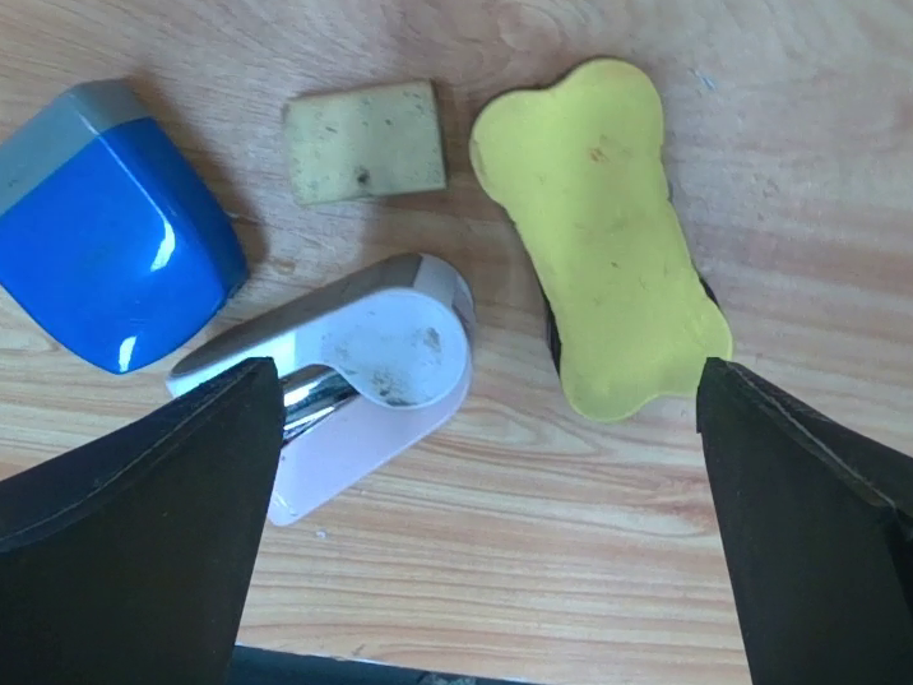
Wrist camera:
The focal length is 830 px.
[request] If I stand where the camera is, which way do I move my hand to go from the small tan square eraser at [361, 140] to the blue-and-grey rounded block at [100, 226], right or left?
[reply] Left.
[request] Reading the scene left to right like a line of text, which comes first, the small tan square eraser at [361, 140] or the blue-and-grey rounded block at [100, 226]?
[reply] The blue-and-grey rounded block.
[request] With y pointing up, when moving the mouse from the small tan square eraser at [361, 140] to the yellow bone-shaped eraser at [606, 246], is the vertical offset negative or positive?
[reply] Negative.
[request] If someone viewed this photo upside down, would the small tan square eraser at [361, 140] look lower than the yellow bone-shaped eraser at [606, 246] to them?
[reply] Yes.
